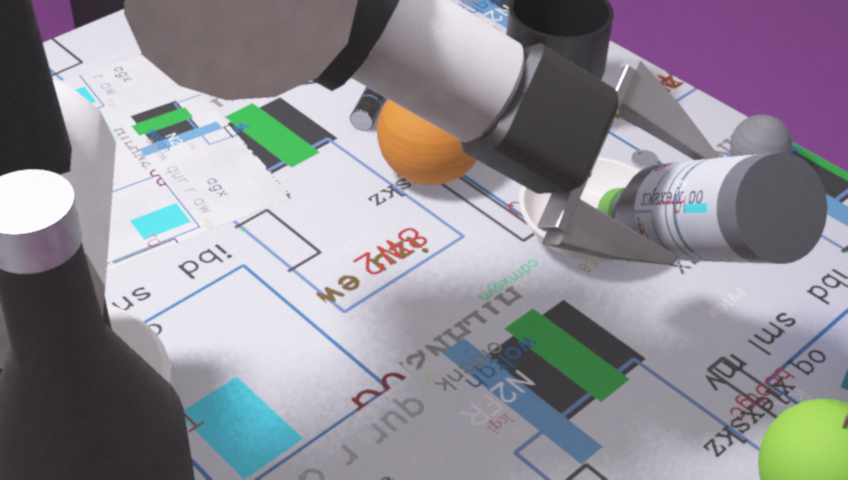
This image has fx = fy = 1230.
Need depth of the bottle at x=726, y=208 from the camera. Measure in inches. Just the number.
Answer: 22.9
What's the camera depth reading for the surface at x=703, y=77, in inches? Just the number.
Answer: 94.2
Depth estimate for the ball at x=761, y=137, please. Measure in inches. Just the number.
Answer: 33.4
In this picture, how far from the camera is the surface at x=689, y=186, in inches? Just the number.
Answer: 24.2
